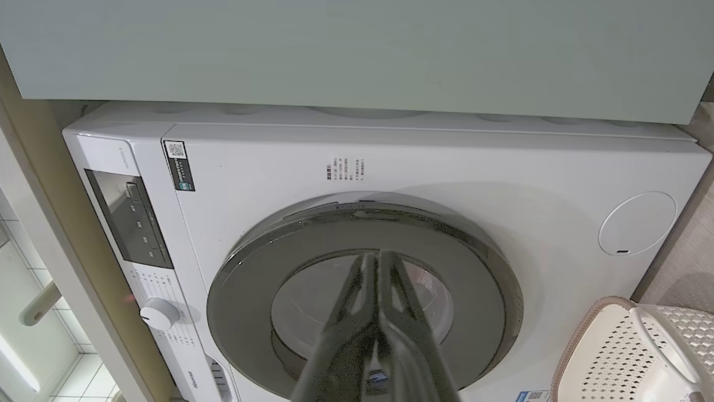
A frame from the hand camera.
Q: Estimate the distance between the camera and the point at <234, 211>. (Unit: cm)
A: 50.6
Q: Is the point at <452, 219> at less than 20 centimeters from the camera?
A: No
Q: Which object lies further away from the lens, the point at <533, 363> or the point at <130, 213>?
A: point at <533, 363>
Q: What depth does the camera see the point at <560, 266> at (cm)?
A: 55.4
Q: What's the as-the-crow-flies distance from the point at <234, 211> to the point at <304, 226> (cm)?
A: 10.4
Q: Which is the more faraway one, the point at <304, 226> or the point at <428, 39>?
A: point at <304, 226>
